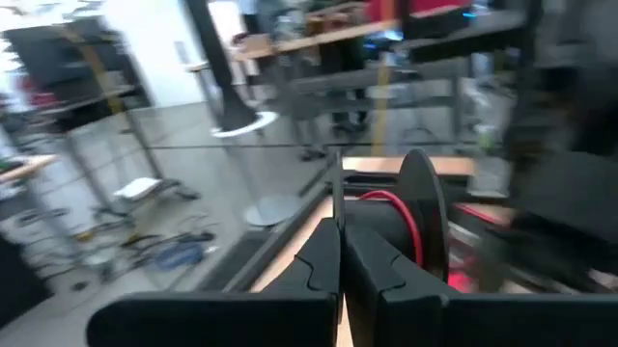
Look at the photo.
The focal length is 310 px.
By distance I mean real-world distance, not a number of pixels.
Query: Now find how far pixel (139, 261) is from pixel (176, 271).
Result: Around 0.35 m
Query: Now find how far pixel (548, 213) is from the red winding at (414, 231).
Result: Around 0.12 m
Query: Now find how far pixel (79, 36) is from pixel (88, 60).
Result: Around 0.15 m
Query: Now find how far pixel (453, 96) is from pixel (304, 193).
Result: Around 1.18 m
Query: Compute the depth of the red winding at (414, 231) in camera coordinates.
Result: Around 0.11 m
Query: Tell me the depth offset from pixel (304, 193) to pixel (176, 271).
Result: Around -0.51 m
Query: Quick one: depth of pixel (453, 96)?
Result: Around 1.96 m
